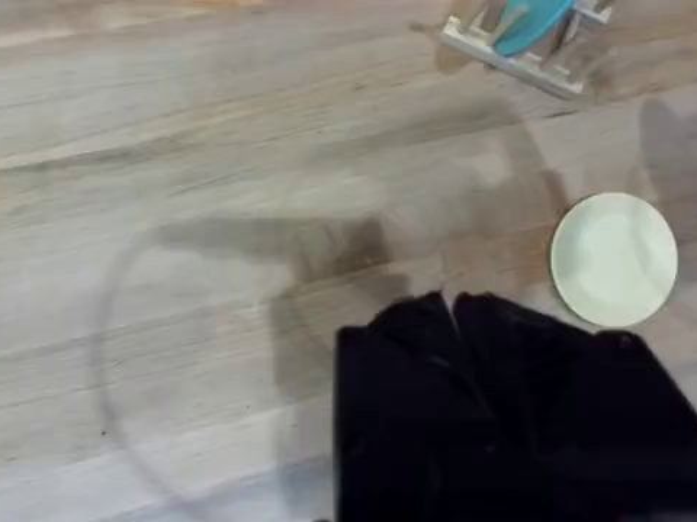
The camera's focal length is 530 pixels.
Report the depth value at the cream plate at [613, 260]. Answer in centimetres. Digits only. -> 46
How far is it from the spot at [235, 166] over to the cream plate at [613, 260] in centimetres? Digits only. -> 33
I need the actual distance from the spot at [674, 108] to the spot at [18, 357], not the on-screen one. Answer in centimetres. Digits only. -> 58
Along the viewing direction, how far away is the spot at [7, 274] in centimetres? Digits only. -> 39
